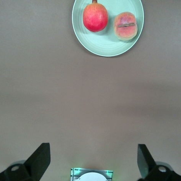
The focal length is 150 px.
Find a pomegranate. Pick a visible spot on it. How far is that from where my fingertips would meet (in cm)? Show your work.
Where the fingertips would meet: at (95, 147), depth ≈ 16.4 cm
Pomegranate: at (95, 17), depth ≈ 42.3 cm
Ahead = object depth − fingertip depth = 42.3 − 16.4 = 25.9 cm
Right of the fingertips ≈ -1.7 cm
Down from the fingertips ≈ -27.5 cm
Distance = √(ahead² + right² + down²) = √(25.9² + (-1.7)² + (-27.5)²) = 37.8 cm
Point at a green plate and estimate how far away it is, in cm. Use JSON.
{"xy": [108, 47], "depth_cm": 50.7}
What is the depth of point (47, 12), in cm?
47.7
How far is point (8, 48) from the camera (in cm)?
50.9
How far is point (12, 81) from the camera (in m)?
0.544
